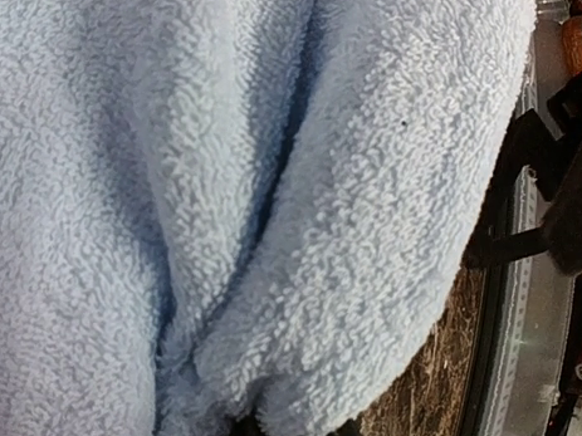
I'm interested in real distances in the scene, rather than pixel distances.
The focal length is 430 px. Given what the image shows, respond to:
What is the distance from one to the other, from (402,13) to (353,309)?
61 millimetres

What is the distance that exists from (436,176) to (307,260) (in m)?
0.03

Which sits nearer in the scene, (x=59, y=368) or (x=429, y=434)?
(x=59, y=368)

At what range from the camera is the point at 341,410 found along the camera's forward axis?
78mm

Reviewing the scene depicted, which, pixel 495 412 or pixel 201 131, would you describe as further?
pixel 495 412

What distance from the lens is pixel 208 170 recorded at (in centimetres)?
8.0

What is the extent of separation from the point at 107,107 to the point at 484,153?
80 millimetres

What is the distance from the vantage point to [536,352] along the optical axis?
39.9 centimetres

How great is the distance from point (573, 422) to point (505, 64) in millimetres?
1024

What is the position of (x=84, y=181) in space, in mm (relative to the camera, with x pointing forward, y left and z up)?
(82, 43, 7)

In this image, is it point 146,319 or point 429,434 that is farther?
point 429,434

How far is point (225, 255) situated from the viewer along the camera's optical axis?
0.08m

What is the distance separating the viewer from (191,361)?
88mm

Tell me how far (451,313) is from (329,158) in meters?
0.17

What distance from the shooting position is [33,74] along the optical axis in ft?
0.24

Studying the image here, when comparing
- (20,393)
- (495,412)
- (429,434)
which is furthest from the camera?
(495,412)

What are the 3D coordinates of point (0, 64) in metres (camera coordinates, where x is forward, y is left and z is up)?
(0.067, 0.056, 0.029)

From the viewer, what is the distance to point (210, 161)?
3.17 inches

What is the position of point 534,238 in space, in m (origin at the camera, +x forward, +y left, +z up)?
(0.164, -0.104, -0.010)

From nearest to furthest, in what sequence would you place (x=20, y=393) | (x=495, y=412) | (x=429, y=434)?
1. (x=20, y=393)
2. (x=429, y=434)
3. (x=495, y=412)

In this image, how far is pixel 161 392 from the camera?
0.296 ft

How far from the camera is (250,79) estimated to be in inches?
3.46

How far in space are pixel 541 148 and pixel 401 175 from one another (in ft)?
0.43
